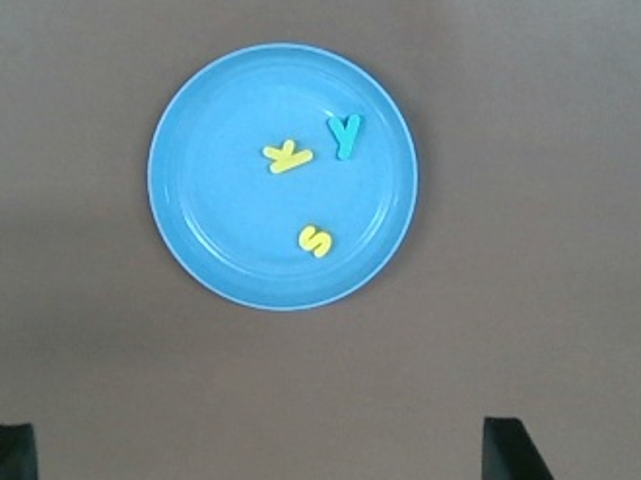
(1) The blue plate at pixel (212, 197) less wide than 13 centimeters? True or false?
Solution: false
